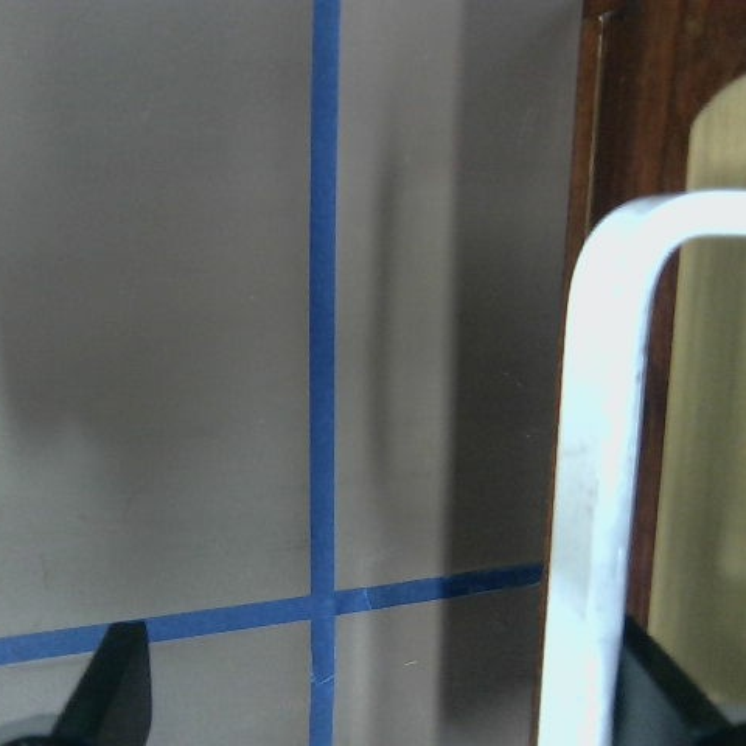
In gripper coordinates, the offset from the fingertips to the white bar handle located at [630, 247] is 1.7 in right, 3.3 in up and 1.0 in back.
